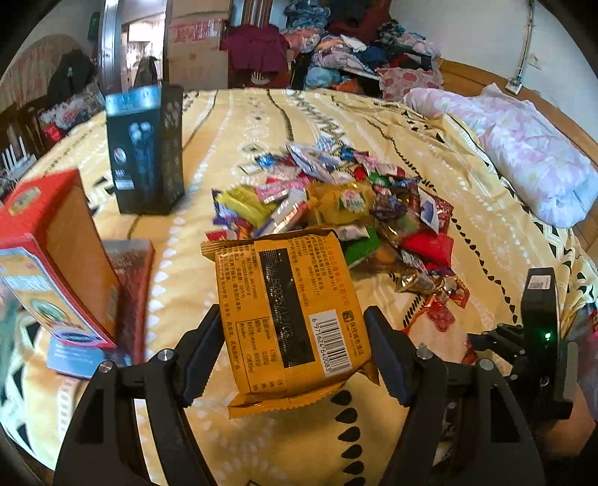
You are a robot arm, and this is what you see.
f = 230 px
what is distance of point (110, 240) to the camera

9 inches

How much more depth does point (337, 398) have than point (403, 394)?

4 inches

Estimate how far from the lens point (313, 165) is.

15 inches

